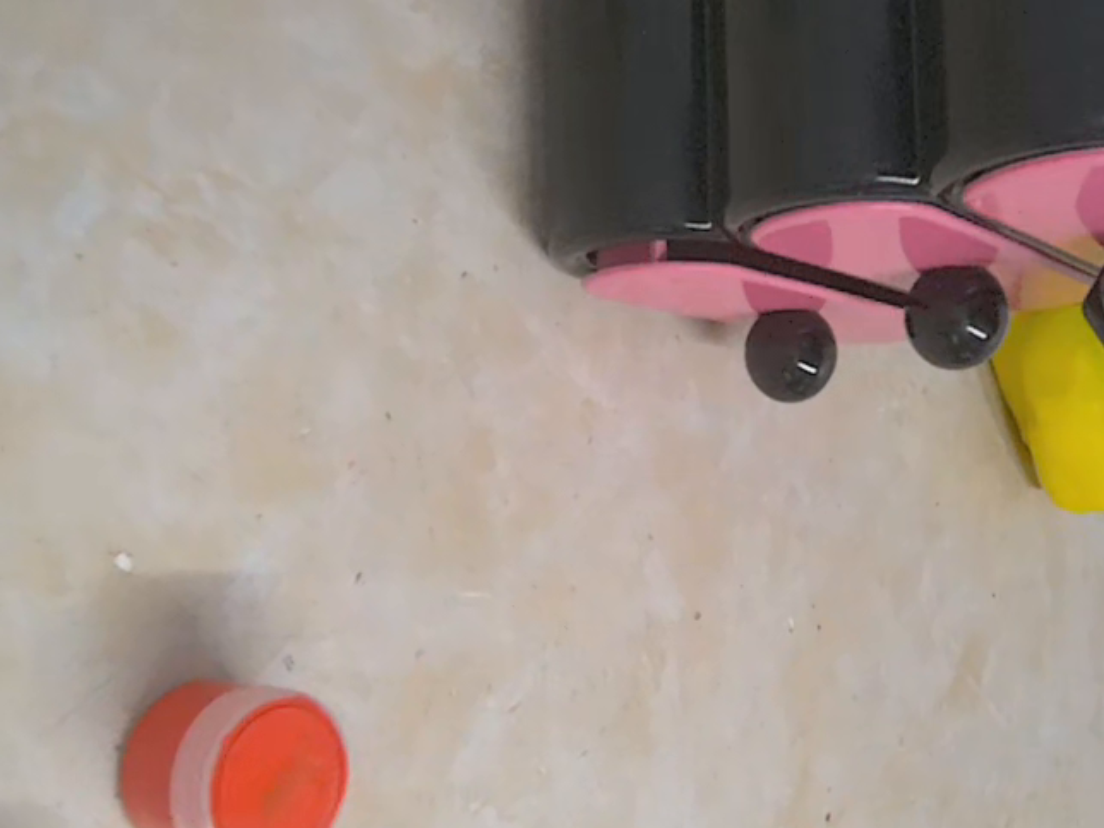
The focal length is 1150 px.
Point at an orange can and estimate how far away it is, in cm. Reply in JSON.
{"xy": [230, 756], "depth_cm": 21.3}
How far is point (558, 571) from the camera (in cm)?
33.0
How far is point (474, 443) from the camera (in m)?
0.307
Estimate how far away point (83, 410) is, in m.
0.227
